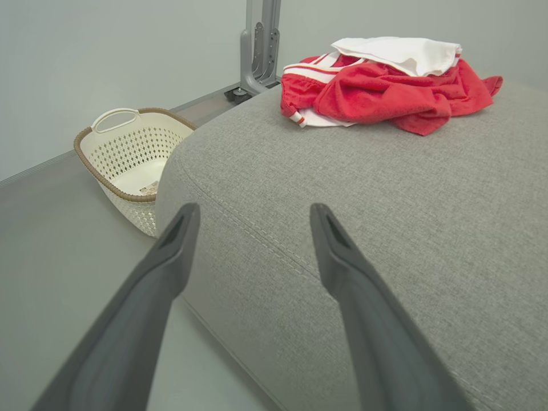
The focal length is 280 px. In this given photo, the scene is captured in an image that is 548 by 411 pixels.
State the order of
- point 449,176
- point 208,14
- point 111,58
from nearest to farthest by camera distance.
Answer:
point 449,176 → point 111,58 → point 208,14

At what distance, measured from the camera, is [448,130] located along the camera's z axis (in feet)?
0.95

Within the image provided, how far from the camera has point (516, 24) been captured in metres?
0.61

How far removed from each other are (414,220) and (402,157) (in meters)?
0.07

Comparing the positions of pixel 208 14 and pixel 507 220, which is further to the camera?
pixel 208 14

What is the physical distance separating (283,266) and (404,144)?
165 millimetres

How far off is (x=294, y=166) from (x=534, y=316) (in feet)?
0.62

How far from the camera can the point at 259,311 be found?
232 millimetres

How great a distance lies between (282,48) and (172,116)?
0.56 meters

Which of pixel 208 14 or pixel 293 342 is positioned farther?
pixel 208 14

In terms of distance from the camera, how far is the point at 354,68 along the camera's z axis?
0.942 ft

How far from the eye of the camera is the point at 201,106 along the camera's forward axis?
0.96 m

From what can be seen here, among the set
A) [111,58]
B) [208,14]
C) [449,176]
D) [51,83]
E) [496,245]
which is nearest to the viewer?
[496,245]

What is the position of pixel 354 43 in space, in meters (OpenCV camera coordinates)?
(0.097, -0.195, 0.334)

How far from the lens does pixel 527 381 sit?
6.32 inches

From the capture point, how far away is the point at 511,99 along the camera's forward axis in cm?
35.1

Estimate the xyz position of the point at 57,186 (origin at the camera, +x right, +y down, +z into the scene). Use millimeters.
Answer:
(-527, -46, 619)

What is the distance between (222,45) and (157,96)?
266 millimetres

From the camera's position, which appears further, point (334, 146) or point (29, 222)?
point (29, 222)

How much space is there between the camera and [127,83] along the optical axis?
0.67 m

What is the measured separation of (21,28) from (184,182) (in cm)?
53.3

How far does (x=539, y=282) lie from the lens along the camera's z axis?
18.8 cm

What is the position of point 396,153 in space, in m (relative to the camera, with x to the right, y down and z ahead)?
(0.110, -0.047, 0.261)
